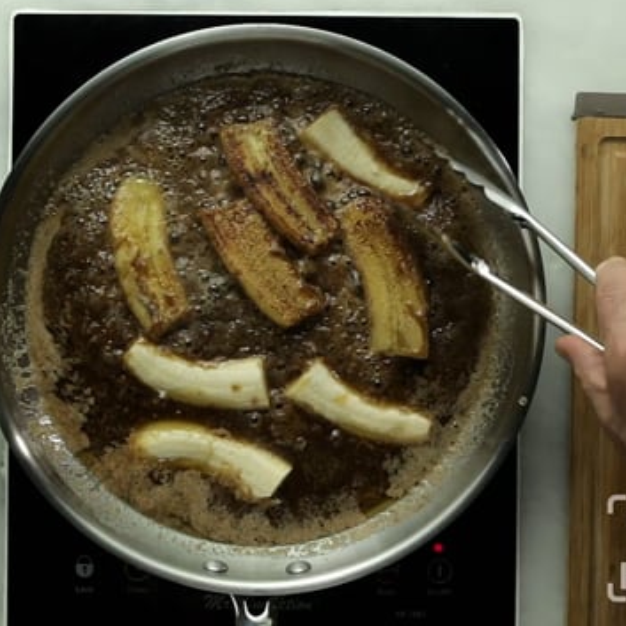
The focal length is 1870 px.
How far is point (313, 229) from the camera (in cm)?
100.0
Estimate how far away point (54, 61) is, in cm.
102.6
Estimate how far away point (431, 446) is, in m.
1.010
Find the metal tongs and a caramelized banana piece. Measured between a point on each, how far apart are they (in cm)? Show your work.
Metal tongs: at (486, 268), depth ≈ 98.7 cm
Caramelized banana piece: at (387, 279), depth ≈ 99.8 cm
Gap across the image ≈ 5.2 cm
Depth gap = 99.8 − 98.7 = 1.1 cm
Distance = √(gap across the image² + depth gap²) = √(5.2² + 1.1²) = 5.3 cm
